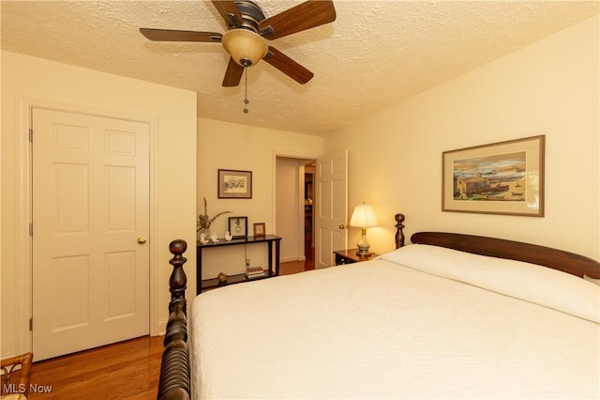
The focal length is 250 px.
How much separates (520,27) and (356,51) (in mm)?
1027

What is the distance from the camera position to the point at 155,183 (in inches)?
92.2

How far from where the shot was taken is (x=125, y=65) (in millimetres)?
2023

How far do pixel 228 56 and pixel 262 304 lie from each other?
73.0 inches

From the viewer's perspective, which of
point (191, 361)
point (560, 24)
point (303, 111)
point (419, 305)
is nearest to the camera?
point (191, 361)

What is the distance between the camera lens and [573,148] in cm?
157

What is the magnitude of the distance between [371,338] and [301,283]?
2.37ft

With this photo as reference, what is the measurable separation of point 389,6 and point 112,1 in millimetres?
1549

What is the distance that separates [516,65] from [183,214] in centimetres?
309

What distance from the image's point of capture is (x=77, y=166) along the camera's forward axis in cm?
210

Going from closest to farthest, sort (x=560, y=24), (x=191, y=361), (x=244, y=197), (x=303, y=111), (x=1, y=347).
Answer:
(x=191, y=361) < (x=560, y=24) < (x=1, y=347) < (x=303, y=111) < (x=244, y=197)

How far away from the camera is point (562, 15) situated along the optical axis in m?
1.48

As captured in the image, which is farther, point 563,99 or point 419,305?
point 563,99

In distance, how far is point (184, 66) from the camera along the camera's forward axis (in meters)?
2.05

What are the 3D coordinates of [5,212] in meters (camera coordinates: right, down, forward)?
(-2.24, 0.10, 1.86)

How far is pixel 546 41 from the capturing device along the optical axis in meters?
1.67

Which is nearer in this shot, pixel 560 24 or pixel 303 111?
pixel 560 24

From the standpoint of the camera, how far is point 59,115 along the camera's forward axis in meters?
2.03

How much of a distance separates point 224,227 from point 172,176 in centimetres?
127

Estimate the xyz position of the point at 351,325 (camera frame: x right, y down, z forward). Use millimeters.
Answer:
(232, 568, 1114)

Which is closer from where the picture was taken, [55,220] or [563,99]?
[563,99]

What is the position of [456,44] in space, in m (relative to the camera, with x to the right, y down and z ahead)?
(1.11, -1.10, 1.74)

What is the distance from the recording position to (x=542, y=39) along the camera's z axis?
5.54 ft
